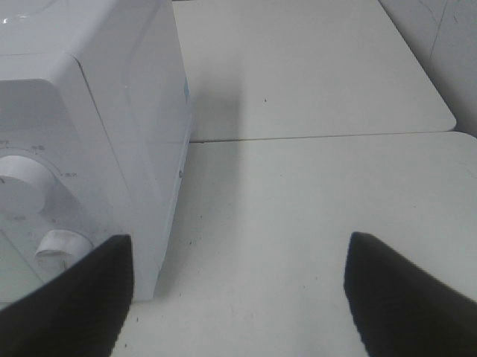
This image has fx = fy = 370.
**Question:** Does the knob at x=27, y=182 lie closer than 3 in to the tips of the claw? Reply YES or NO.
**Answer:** NO

